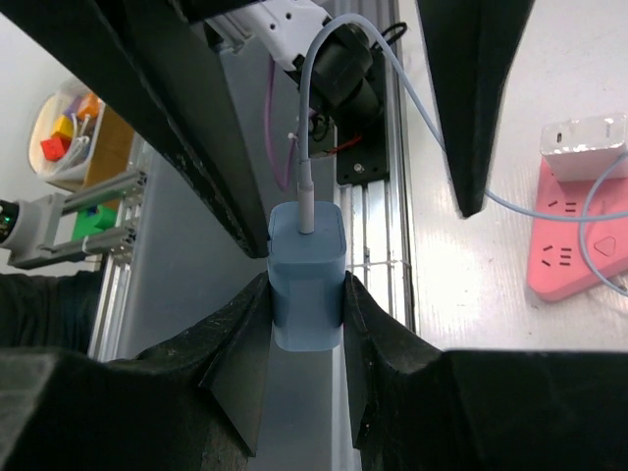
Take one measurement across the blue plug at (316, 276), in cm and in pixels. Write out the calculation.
Physical span ≈ 2.5 cm
Edges: (269, 276), (344, 276)
Apparent span = 344 − 269 = 75 px
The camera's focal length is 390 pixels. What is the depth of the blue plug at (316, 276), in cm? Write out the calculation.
Distance = focal length × physical span ÷ apparent span = 390 × 2.5 ÷ 75 = 13.0 cm
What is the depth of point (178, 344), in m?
0.08
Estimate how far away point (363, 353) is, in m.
0.07
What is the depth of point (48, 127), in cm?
120.2
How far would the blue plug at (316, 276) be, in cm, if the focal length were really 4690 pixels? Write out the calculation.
Distance = focal length × physical span ÷ apparent span = 4690 × 2.5 ÷ 75 = 156.3 cm
